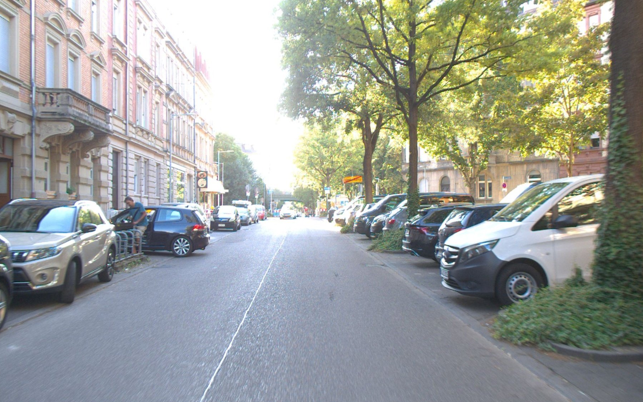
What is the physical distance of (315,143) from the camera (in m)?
70.5

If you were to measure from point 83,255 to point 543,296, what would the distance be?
7314 mm

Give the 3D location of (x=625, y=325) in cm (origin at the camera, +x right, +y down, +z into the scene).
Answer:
(312, 122, 592)

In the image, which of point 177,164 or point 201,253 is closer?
point 201,253

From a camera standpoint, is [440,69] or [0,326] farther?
[440,69]

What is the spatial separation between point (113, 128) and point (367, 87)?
1309 cm

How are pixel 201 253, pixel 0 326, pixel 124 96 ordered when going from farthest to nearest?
pixel 124 96
pixel 201 253
pixel 0 326

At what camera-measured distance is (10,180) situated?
62.7ft

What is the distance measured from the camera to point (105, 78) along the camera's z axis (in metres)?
27.0

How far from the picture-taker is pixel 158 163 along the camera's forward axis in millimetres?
36906

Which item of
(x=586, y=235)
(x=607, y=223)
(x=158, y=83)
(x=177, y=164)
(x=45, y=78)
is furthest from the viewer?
(x=177, y=164)

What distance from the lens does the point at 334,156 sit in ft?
229

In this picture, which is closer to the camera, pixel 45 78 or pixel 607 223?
pixel 607 223

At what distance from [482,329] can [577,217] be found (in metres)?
2.22

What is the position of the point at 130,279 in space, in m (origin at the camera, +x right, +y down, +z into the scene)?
(-4.10, 1.62, 12.37)

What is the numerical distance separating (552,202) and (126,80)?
2664 centimetres

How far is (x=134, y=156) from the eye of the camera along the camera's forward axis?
31134mm

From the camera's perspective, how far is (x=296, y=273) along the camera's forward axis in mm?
12636

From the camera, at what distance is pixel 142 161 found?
107ft

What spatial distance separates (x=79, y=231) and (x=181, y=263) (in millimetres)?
5906

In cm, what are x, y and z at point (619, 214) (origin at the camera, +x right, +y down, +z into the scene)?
(338, 15, 654)

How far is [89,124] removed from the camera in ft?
70.3

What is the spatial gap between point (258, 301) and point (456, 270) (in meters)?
3.09
